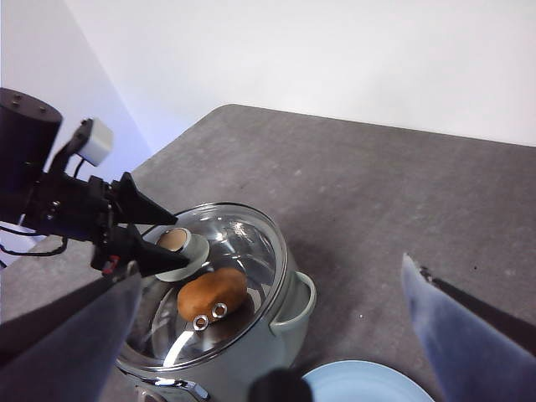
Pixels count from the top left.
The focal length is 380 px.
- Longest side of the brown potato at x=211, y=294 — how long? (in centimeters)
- Looks like 9.5 centimeters.
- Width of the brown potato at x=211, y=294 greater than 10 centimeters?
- no
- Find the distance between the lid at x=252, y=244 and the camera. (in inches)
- The depth is 20.9 inches.
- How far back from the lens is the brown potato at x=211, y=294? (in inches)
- It's 18.6 inches away.
